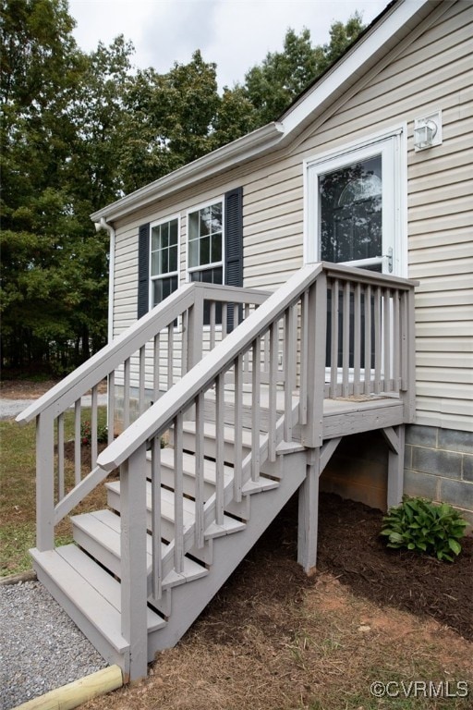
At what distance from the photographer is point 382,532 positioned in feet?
9.77

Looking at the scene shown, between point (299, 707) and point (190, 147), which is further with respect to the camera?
point (190, 147)

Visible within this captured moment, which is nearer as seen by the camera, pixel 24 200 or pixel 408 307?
pixel 408 307

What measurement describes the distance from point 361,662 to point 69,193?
16.4 metres

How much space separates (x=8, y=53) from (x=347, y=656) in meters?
17.7

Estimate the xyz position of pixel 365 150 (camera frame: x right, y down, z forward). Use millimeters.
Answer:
(1082, -1717, 3883)

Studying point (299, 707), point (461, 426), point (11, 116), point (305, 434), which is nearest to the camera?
point (299, 707)

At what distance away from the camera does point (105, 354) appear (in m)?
2.91

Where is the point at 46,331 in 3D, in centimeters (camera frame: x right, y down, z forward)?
(-582, -72, 1418)

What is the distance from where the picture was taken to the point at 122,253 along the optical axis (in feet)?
24.6

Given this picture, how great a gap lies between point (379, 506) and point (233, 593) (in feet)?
5.30

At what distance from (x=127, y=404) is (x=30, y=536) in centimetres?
128

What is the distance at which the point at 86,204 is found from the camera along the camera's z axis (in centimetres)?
1563

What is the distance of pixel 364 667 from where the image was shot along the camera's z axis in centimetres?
200

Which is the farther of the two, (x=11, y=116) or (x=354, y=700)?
(x=11, y=116)

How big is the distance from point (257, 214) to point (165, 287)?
204 centimetres

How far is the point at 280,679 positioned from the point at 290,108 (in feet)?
14.3

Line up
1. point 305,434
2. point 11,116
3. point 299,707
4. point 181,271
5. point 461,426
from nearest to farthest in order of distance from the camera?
point 299,707
point 305,434
point 461,426
point 181,271
point 11,116

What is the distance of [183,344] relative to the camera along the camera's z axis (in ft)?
10.6

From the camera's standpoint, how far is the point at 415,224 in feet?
11.5

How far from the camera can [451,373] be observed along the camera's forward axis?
3312 mm

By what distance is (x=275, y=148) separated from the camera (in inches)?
183

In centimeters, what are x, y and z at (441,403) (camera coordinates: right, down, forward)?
(148, 35, 335)
